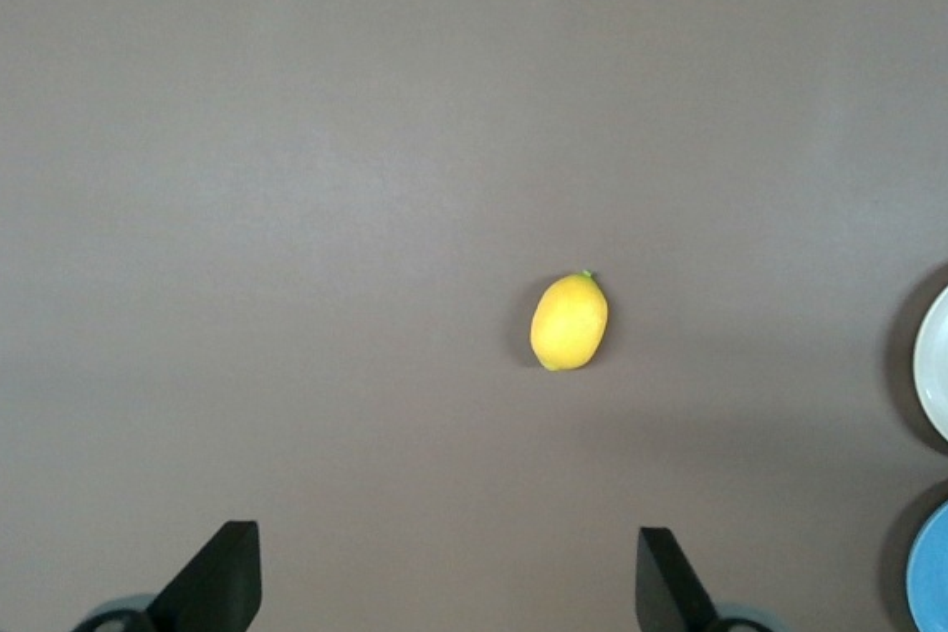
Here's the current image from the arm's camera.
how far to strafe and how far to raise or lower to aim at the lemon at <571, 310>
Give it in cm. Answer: Right 7.9 cm and up 3.4 cm
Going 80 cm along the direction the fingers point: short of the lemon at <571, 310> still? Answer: No
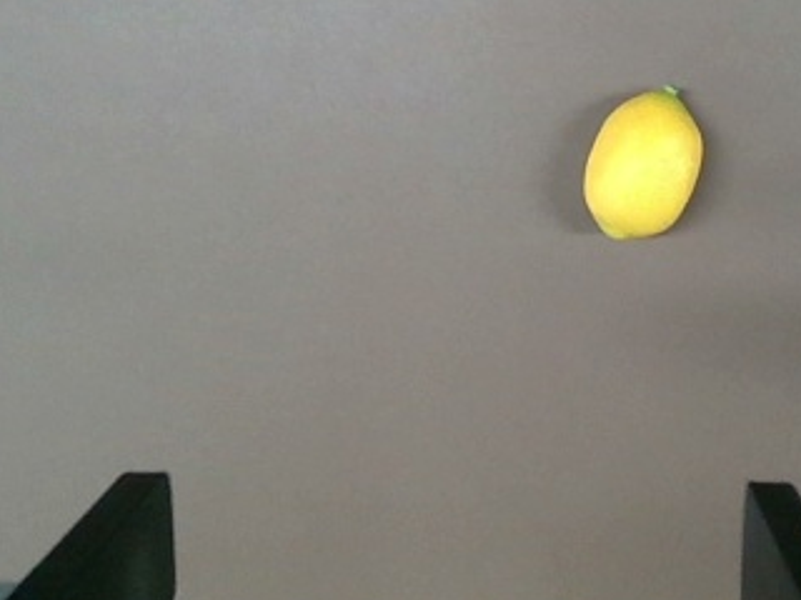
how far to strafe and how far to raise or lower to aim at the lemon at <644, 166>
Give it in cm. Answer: Right 7.8 cm and up 2.7 cm
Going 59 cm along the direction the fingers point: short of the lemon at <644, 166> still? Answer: No
